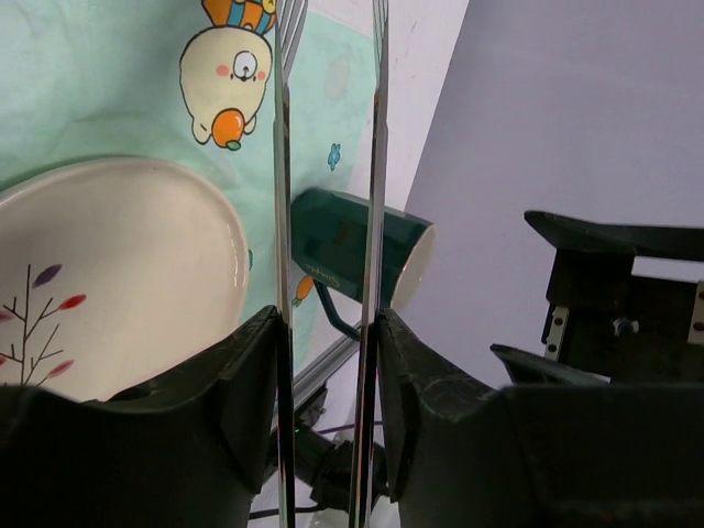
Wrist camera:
How far away from the viewer does the point at (198, 227) sit?
(A) 124 mm
(B) 1132 mm
(C) 542 mm
(D) 259 mm
D
Work out how far the point at (242, 251) is from the camera's viewpoint.
(A) 66 mm
(B) 298 mm
(C) 141 mm
(D) 630 mm
B
How far does the point at (403, 387) lie from the point of view of this shot?
(A) 175 mm
(B) 36 mm
(C) 80 mm
(D) 385 mm
C
Could you tell me how far apart the point at (403, 387) and the point at (242, 251) really are?
(A) 108 mm
(B) 50 mm
(C) 235 mm
C
Quick sanity check: the point at (334, 406) more than 400 mm out from the camera?
(A) No
(B) Yes
B
Please identify which of the point at (558, 243) and the point at (147, 118) is nearest the camera.
(A) the point at (147, 118)
(B) the point at (558, 243)
A
If I'm looking through this camera, how far away is the point at (101, 246)?
(A) 204 mm
(B) 122 mm
A
Can you estimate how far the point at (198, 227) is from the point at (147, 118)?
(A) 42 mm
(B) 127 mm
(C) 73 mm
(D) 24 mm
C
